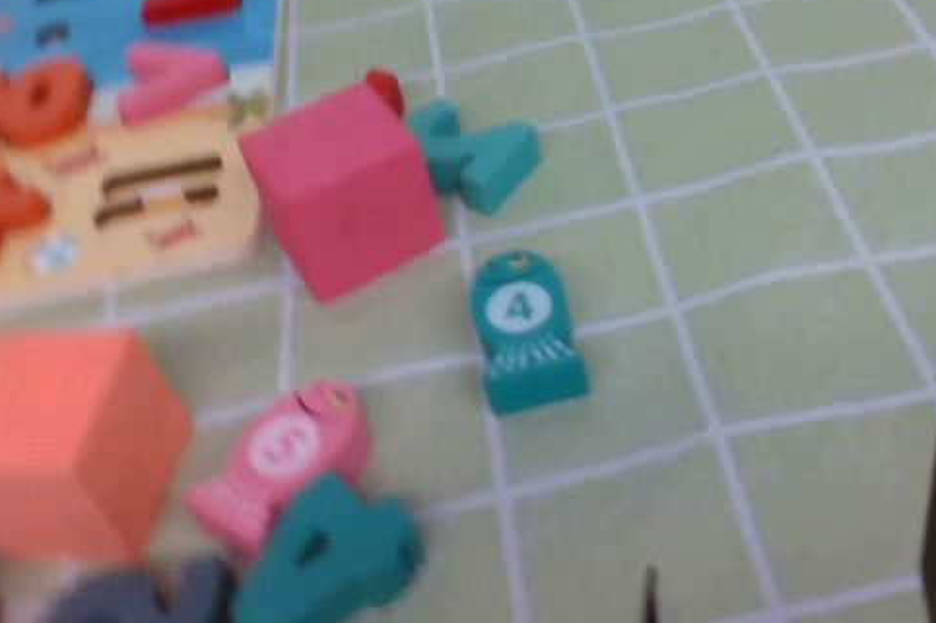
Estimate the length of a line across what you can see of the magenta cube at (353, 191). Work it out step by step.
Real size ≈ 4.9 cm
Endpoints: (308, 103), (393, 269)
Apparent size = √((393 - 308)² + (269 - 103)²) = 186 px
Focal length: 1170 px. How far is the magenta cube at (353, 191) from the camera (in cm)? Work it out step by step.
Depth = focal length · real size / apparent size = 1170 · 4.9 / 186 = 30.8 cm
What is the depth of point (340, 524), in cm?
24.1
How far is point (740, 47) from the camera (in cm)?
37.0
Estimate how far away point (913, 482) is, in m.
0.24
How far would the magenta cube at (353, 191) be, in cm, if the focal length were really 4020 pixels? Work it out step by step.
Depth = focal length · real size / apparent size = 4020 · 4.9 / 186 = 105.9 cm
